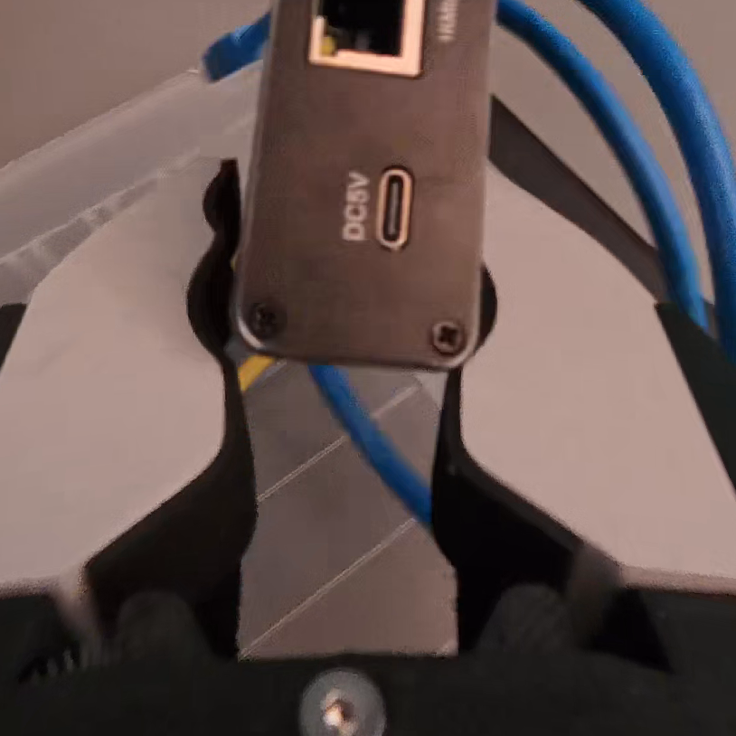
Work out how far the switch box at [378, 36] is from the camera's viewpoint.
Approx. 80 mm
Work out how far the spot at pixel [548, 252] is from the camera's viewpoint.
Approx. 102 mm
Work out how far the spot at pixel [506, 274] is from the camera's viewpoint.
Approx. 98 mm
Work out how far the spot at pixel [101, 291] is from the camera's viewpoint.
Approx. 95 mm
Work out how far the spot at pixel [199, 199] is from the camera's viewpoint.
Approx. 110 mm
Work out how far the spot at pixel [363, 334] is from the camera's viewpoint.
Approx. 82 mm
